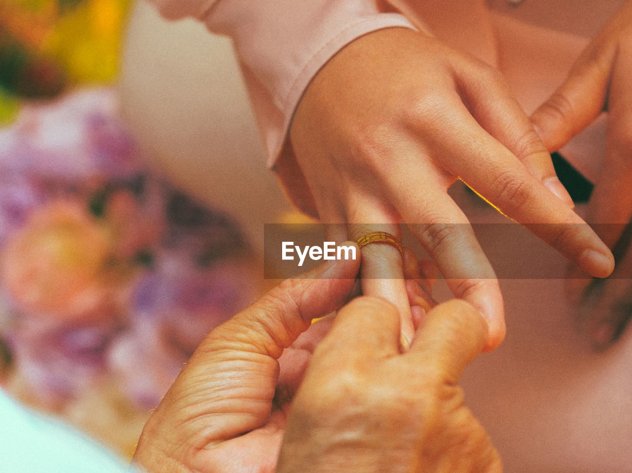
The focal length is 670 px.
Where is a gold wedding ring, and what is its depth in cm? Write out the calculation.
Position in the image: (379, 240)
Edges: (357, 239), (400, 243)
Size in the image = √((400 − 357)² + (243 − 239)²) = 43 px
Physical size ≈ 1.9 cm
Depth = focal length × physical size ÷ size in the image = 670 × 1.9 ÷ 43 = 29.6 cm
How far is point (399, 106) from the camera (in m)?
0.299
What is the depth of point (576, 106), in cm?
32.5
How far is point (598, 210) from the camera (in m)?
0.333
